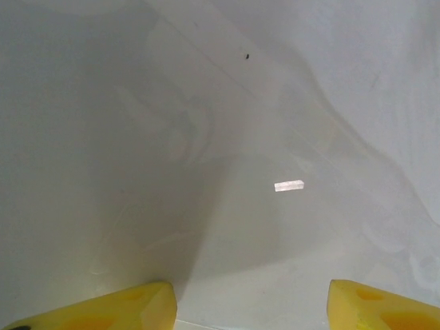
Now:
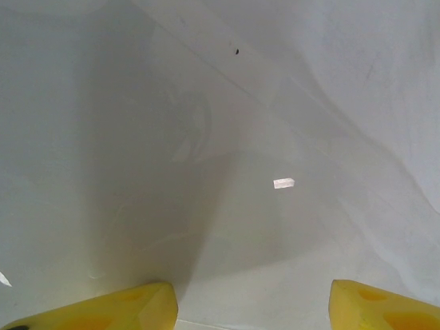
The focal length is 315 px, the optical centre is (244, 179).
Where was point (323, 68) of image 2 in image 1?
[414, 70]
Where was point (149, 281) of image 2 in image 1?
on the gripper
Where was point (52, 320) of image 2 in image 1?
on the gripper
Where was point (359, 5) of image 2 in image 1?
out of view
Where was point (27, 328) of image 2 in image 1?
on the gripper
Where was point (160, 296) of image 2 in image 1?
on the gripper
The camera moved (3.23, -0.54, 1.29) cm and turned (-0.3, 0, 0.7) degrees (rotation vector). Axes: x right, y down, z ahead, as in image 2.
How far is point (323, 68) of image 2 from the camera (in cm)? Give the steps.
In image 1: (414, 70)
Lens distortion: small
Corrected for the turn = (414, 70) rotated by (0.3, 0, -0.7) degrees = (413, 66)
Disparity in x = 413 - 323 = 90 px
Pixels from centre = 413 - 244 = 169 px
Depth = (focal length · move right - pixels from centre · move ahead) / disparity = (315 · 3.23 - 169 · 1.29) / 90 = (1017.45 - 218.01) / 90 = 799.44 / 90 = 8.9 cm
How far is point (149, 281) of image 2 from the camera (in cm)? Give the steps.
In image 1: it moves with the camera, so can't triangulate
Estimated depth ≈ 8.8 cm
